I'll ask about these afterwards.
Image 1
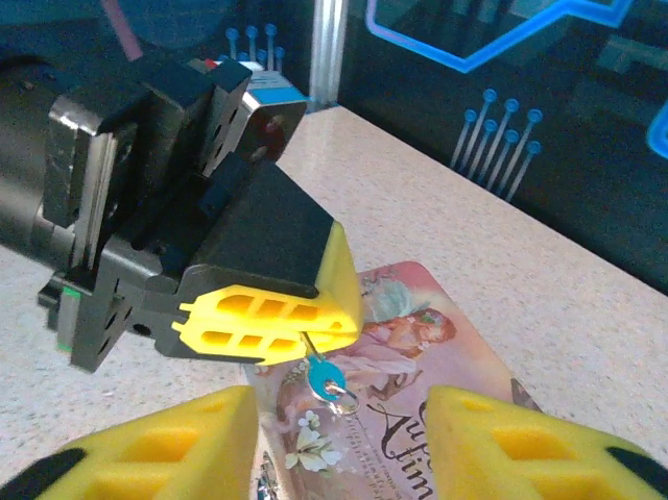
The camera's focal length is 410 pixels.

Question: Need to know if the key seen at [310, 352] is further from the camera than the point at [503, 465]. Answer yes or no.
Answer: yes

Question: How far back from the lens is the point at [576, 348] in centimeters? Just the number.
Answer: 43.0

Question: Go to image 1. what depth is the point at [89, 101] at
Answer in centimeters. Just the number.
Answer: 8.4

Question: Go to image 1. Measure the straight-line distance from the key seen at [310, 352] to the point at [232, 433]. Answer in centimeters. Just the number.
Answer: 6.4

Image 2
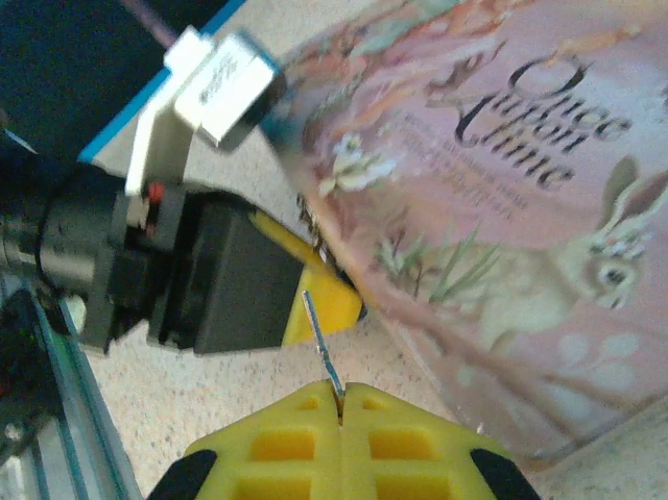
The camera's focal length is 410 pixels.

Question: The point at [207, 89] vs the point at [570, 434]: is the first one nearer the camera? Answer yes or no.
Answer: no

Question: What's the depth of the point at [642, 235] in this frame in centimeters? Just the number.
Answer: 11.4

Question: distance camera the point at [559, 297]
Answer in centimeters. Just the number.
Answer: 11.2

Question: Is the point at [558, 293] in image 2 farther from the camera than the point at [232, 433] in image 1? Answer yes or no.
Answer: yes

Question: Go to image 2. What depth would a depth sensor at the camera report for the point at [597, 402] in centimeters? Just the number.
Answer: 9.8

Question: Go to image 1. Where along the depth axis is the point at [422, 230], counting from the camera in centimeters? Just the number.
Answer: 54.9

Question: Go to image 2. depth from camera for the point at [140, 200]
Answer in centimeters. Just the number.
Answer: 14.0

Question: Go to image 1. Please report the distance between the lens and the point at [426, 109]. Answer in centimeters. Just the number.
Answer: 69.3

